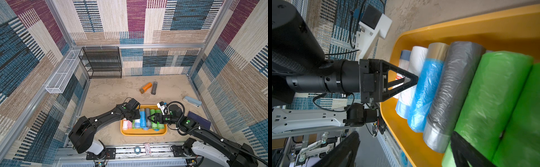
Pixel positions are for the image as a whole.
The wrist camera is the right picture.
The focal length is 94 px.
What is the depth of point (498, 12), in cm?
11.0
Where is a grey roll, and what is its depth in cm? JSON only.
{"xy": [453, 89], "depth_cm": 12.9}
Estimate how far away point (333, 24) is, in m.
0.547
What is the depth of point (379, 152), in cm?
42.2
